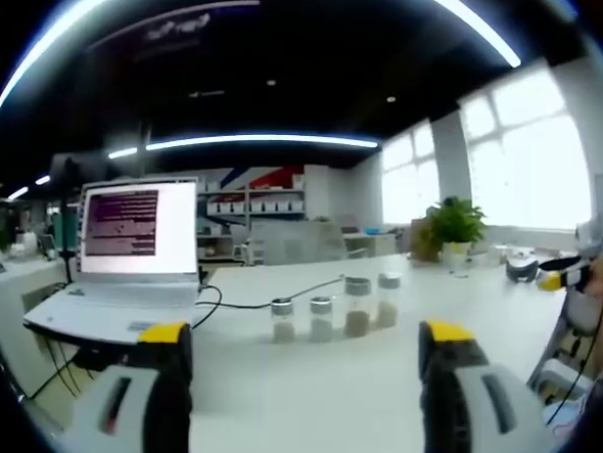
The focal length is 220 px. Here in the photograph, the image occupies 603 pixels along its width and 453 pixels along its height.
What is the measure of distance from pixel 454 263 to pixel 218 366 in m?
1.05

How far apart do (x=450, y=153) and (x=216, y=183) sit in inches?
197.39

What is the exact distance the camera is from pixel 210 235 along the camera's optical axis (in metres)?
4.83

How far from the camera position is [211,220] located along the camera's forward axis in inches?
197.08

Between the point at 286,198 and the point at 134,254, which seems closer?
the point at 134,254

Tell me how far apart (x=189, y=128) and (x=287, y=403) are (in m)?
4.32

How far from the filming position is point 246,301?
25.58 inches

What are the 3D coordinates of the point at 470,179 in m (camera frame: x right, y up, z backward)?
(2.213, 0.636, -2.110)

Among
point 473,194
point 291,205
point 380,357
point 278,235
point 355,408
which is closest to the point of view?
point 355,408

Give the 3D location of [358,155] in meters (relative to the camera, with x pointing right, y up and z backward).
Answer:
(1.483, 1.863, -5.283)

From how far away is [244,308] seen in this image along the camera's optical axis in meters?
0.59

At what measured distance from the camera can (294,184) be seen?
524.2 centimetres

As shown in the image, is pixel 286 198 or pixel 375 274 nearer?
pixel 375 274

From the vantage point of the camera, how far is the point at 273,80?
200.9 centimetres

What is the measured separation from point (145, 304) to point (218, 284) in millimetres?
560

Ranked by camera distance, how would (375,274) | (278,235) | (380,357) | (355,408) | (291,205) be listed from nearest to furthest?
(355,408), (380,357), (375,274), (278,235), (291,205)

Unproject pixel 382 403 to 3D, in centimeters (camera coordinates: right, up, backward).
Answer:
(11.2, -24.5, -20.5)

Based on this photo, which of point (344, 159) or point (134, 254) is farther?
point (344, 159)

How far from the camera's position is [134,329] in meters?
0.20

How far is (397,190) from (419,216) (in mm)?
815

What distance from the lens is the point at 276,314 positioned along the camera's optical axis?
402mm

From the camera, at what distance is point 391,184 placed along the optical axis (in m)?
4.00

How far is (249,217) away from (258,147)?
1754mm
